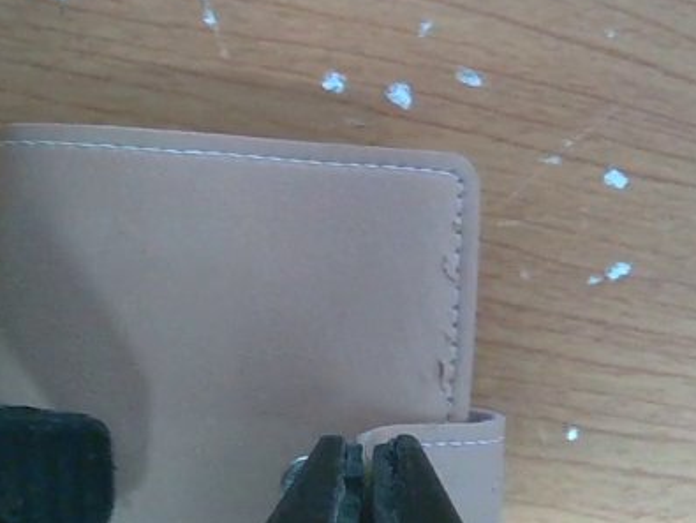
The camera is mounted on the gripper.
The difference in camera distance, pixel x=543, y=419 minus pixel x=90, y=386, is 3.2 centimetres.
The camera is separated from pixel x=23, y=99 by 11.8 centimetres.
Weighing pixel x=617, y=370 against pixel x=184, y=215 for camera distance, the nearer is pixel x=184, y=215.
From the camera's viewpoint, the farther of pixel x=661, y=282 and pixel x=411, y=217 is pixel x=661, y=282.
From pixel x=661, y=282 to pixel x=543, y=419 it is 3.6 centimetres.
